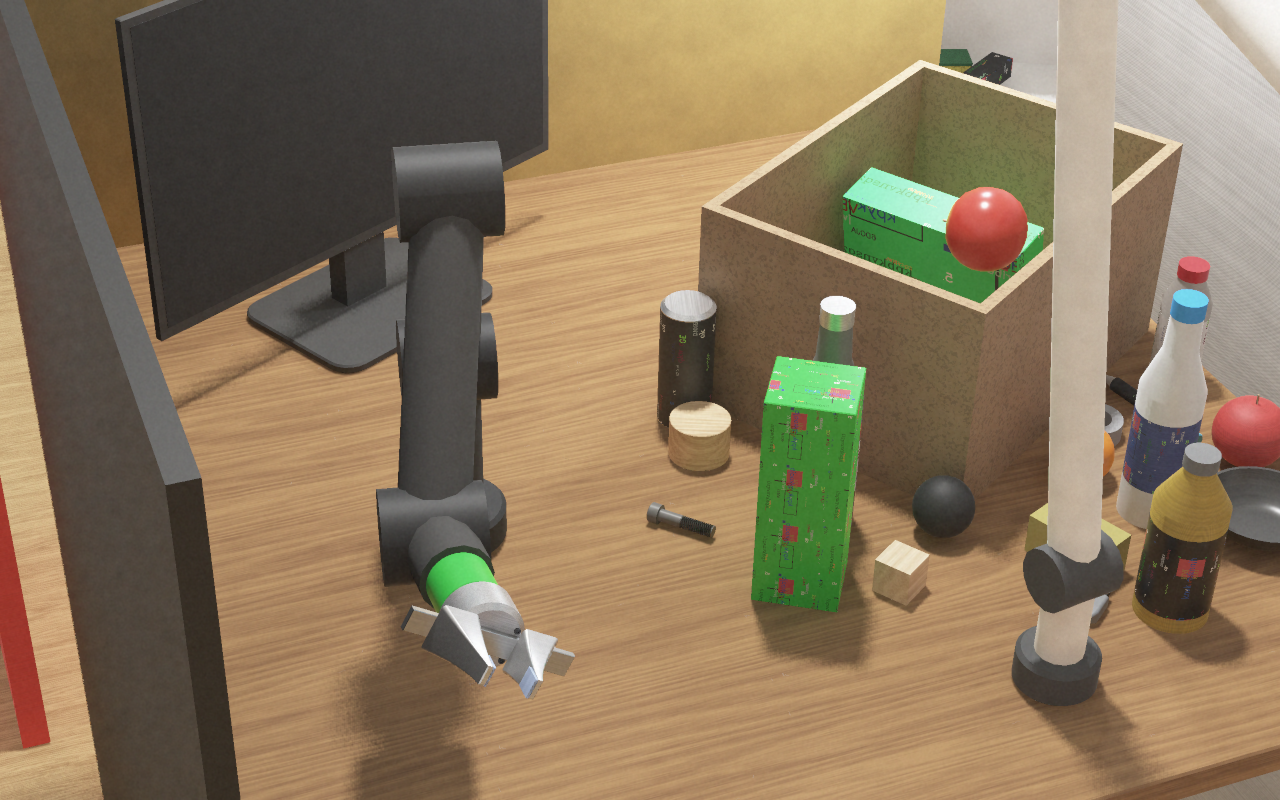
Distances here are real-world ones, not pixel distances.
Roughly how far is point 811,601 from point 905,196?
1.604 feet

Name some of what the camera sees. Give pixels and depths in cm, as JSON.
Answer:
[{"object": "cylinder", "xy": [699, 436], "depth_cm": 197.7}]

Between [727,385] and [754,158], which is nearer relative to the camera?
[727,385]

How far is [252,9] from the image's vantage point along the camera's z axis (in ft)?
6.337

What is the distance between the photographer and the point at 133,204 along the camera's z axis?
229.3 centimetres

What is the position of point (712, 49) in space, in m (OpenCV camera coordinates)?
(0.084, -0.407, 2.460)

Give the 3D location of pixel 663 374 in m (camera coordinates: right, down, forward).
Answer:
(0.022, -0.024, 2.022)

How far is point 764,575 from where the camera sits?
5.999 ft

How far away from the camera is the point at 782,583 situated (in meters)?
1.829

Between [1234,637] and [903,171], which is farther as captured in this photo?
[903,171]

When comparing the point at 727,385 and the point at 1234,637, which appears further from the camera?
the point at 727,385

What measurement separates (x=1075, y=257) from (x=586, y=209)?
929mm

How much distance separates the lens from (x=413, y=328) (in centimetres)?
160.2

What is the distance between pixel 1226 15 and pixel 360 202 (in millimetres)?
1030

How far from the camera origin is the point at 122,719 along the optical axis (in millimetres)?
1986

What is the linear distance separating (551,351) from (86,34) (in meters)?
0.576

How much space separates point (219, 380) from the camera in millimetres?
2108

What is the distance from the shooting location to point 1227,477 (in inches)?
77.37
